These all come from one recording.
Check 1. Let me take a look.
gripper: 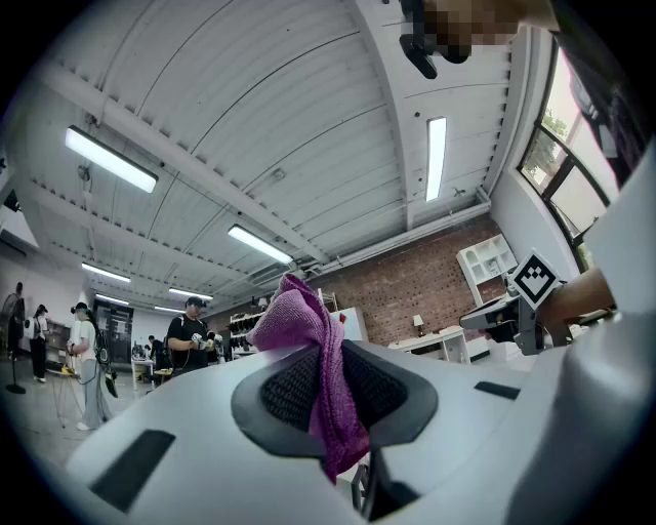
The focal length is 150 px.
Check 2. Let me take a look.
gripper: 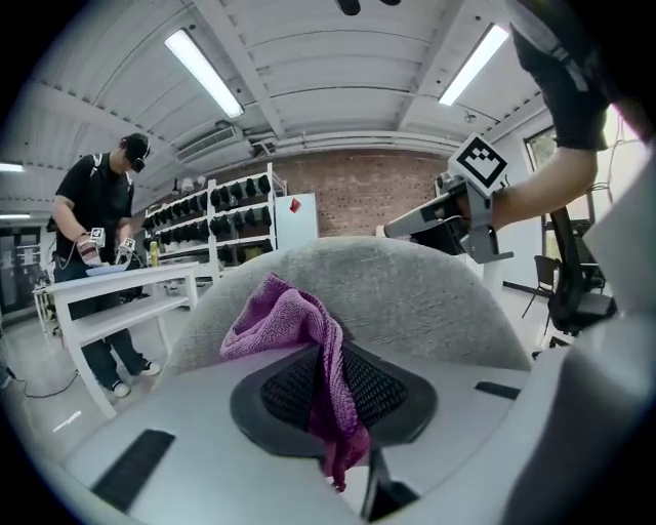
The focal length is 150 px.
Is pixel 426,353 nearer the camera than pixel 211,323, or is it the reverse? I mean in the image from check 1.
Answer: pixel 426,353
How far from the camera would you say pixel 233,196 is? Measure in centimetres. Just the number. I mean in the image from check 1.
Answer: 152
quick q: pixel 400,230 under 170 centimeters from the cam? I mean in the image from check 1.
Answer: No.
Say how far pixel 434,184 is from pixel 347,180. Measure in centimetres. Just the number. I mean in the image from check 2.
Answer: 157
